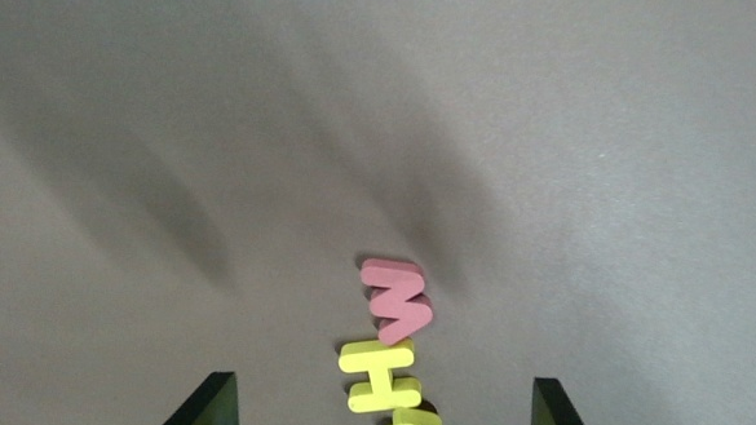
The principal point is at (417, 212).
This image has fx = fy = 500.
Query: how far away is the pink letter from the gripper's fingertips in x, y and z? use cm and camera axes x right, y down, z forward, measuring from the fingertips.
Result: (0.2, -2.7, 3.1)
